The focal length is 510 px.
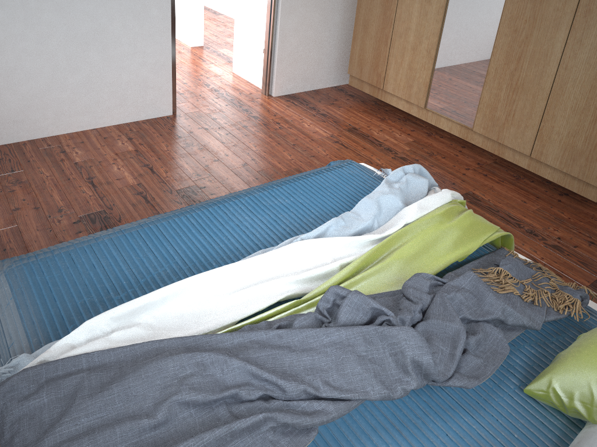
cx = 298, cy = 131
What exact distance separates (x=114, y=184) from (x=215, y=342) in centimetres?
173

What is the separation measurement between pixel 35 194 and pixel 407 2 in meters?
2.81

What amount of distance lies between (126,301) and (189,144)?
183 cm

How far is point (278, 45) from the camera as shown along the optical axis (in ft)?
14.0

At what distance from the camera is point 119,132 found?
354cm

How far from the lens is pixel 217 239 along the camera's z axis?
6.80 ft

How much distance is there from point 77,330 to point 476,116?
2.88m

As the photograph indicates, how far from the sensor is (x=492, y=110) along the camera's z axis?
3412mm

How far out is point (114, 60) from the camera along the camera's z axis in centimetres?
346

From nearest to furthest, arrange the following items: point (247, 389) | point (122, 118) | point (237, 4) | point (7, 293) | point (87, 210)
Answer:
point (247, 389)
point (7, 293)
point (87, 210)
point (122, 118)
point (237, 4)

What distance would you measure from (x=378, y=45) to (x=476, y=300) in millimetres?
2728

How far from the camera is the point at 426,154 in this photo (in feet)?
12.0

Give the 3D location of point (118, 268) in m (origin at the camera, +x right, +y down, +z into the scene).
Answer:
(-0.66, 0.50, 1.87)

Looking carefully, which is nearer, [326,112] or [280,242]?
[280,242]

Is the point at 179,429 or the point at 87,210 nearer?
the point at 179,429

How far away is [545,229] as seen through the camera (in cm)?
292

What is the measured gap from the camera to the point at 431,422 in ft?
4.65

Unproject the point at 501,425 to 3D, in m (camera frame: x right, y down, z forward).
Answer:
(0.57, 0.83, 1.43)

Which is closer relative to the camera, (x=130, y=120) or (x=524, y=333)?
(x=524, y=333)

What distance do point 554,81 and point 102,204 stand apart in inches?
106

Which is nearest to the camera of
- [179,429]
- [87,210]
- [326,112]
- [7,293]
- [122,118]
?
[179,429]

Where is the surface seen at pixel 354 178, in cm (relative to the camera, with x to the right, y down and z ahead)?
(29, 24, 264)

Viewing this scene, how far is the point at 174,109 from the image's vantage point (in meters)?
3.94
